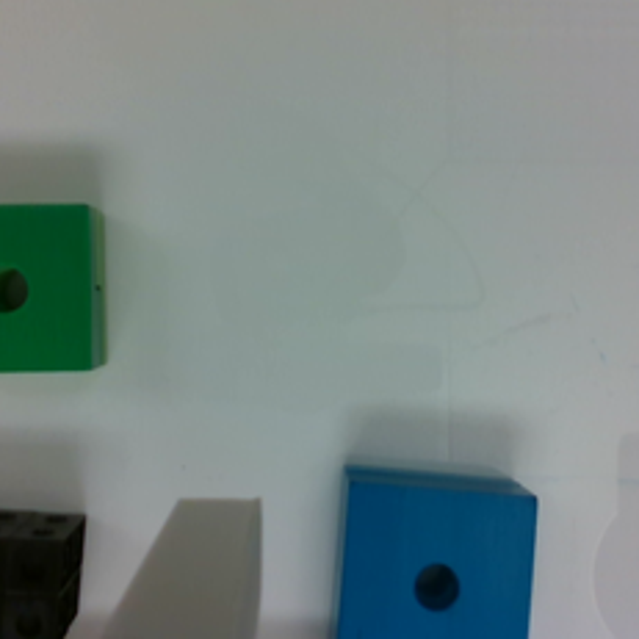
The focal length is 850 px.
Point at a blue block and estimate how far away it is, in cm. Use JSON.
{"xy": [438, 549], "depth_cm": 30.7}
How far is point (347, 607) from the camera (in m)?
0.305
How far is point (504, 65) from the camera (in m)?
0.339
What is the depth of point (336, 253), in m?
0.336
